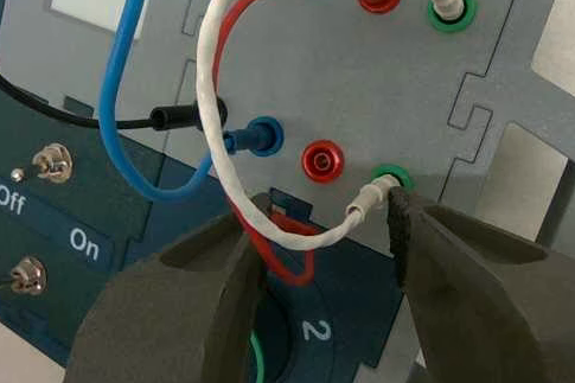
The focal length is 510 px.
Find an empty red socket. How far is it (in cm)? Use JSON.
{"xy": [323, 160], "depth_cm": 16.4}
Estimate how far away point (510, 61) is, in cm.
14.2
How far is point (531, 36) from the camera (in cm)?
13.9
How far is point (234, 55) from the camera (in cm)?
17.6
